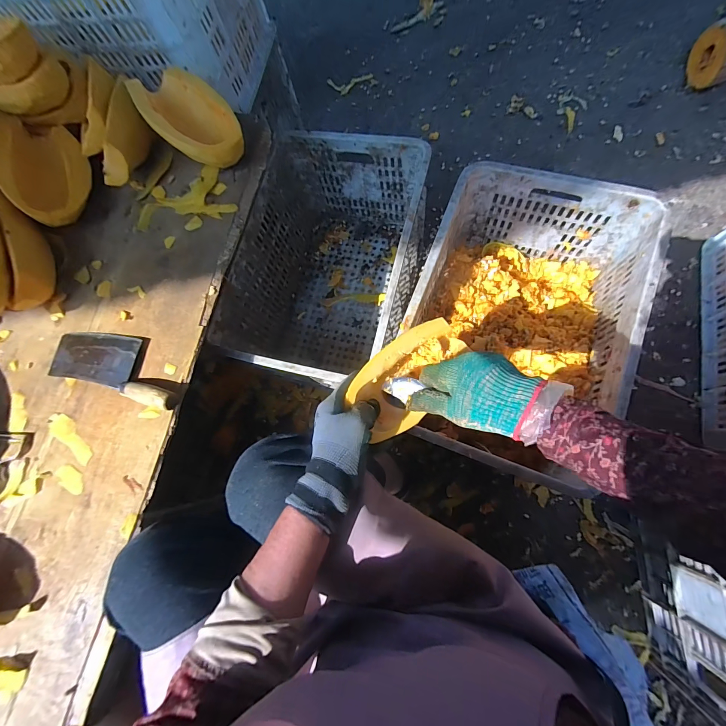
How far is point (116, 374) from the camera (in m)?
0.501
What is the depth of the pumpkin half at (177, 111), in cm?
56.8
